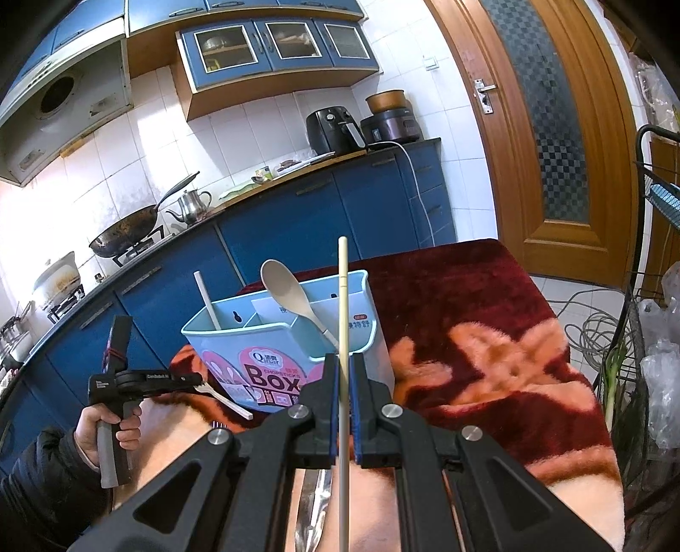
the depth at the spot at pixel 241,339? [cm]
I'd say 19.3cm.

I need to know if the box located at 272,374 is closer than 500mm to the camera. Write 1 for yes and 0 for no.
1

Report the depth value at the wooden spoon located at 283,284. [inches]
Depth: 8.8in.

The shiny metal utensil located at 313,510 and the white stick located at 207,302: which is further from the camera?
It would be the white stick.

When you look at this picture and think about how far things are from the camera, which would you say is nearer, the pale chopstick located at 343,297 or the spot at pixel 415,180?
Closer: the pale chopstick located at 343,297

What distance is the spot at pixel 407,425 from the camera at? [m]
Maybe 0.070m.

